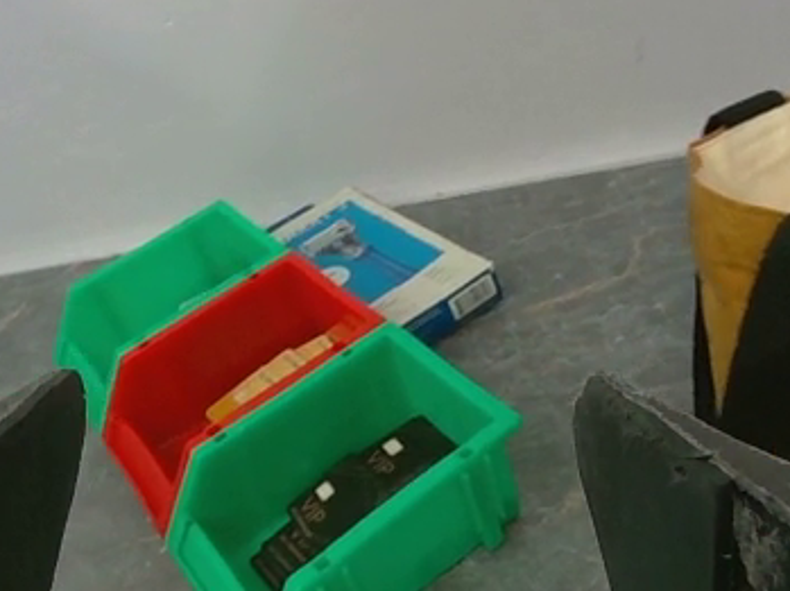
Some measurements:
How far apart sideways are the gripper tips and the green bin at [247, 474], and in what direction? left 48 millimeters
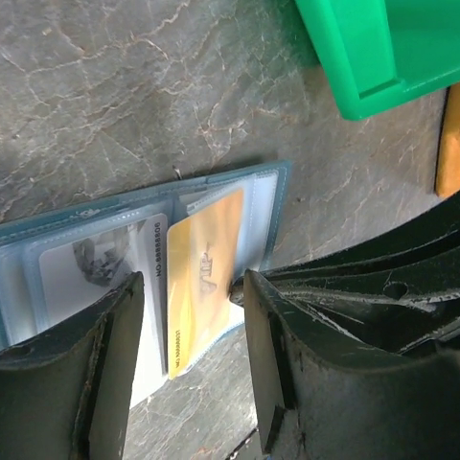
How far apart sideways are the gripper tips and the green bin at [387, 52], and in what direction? right 86 millimeters
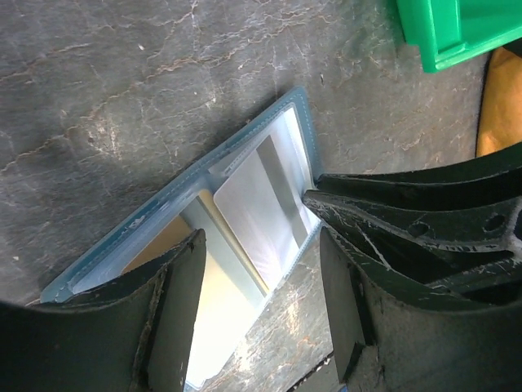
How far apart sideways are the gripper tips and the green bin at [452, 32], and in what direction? right 133 millimeters
